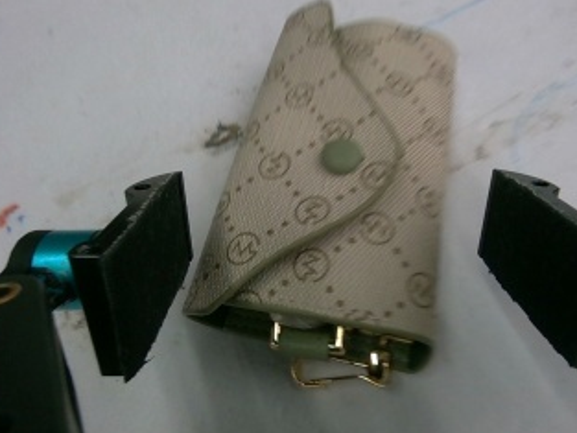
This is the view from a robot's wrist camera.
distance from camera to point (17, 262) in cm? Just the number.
7.5
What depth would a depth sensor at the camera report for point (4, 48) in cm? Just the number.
18.1
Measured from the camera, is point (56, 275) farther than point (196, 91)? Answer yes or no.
No
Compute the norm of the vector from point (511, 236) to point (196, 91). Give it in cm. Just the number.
12.2
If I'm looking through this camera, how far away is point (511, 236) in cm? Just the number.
9.2
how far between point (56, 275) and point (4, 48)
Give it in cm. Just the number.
16.1
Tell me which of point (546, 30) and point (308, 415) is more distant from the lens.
point (546, 30)
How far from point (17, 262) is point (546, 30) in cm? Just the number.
18.8
